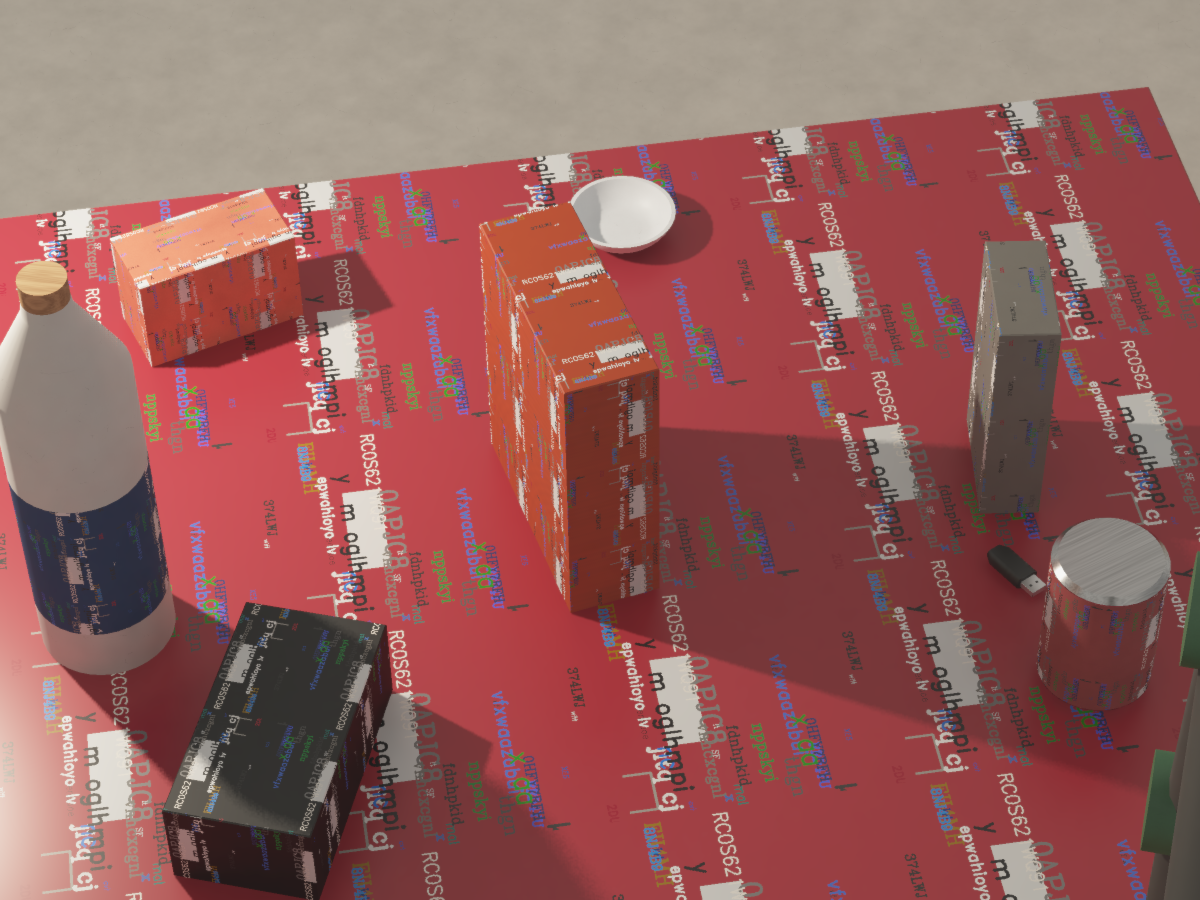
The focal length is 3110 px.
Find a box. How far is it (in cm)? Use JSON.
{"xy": [1013, 376], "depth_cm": 201.4}
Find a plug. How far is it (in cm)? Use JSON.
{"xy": [1015, 569], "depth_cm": 206.1}
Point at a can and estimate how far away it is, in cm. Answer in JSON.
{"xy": [1102, 613], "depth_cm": 191.7}
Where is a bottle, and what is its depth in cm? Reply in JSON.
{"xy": [81, 482], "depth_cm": 189.1}
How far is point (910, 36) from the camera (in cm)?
396.5
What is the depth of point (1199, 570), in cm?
147.7
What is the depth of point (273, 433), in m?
2.170
